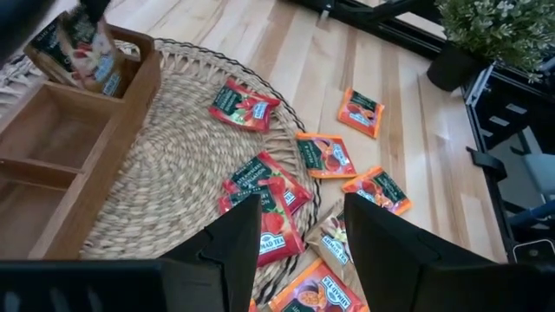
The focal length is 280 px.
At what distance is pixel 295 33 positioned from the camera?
499 millimetres

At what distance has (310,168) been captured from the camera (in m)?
0.329

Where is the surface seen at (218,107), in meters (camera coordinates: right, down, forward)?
(-0.073, -0.061, 0.339)

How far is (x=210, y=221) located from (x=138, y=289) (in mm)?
242

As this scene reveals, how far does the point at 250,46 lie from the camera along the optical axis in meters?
0.443

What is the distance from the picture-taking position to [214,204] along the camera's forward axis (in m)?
0.279

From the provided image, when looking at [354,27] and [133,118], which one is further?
[354,27]

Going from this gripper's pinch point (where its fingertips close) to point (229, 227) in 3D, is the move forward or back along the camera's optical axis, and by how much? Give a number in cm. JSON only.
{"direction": "back", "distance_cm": 3.4}

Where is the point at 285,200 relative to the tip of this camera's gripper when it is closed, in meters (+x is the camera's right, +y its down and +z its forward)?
(-0.003, 0.025, 0.185)

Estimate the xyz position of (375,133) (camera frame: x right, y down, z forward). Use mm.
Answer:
(139, -36, 408)

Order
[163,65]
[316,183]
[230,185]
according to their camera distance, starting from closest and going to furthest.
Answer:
1. [230,185]
2. [316,183]
3. [163,65]

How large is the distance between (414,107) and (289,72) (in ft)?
0.742

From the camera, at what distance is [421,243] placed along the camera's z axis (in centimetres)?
6.5

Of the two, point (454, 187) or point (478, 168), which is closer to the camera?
point (454, 187)

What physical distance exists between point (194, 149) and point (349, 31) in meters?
0.420

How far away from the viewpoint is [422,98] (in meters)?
0.503

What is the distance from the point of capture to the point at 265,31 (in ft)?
1.567

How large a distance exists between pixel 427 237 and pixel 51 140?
311mm

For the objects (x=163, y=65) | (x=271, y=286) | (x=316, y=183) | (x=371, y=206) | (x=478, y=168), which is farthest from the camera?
(x=478, y=168)

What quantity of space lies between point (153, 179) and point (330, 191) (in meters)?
0.194

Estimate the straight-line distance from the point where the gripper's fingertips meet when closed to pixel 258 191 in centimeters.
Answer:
18.6

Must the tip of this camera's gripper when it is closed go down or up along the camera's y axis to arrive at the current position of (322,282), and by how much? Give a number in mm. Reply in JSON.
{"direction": "down", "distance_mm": 99}

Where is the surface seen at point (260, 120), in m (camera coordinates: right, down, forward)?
(-0.023, -0.046, 0.342)

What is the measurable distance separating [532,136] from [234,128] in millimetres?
2854

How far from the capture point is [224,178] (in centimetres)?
29.8

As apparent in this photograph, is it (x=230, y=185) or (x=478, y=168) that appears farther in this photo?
(x=478, y=168)

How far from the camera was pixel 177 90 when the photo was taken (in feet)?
1.128
